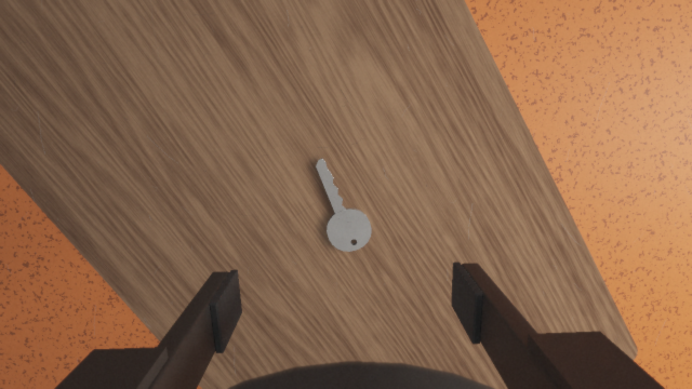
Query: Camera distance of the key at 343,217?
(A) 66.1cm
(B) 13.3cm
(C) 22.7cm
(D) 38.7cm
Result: (C)
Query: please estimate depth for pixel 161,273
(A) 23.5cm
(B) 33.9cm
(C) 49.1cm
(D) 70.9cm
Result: (A)
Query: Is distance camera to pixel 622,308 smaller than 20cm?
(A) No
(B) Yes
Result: (A)
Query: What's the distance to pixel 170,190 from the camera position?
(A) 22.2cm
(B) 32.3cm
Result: (A)
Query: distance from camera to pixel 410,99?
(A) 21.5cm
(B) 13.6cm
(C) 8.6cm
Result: (A)
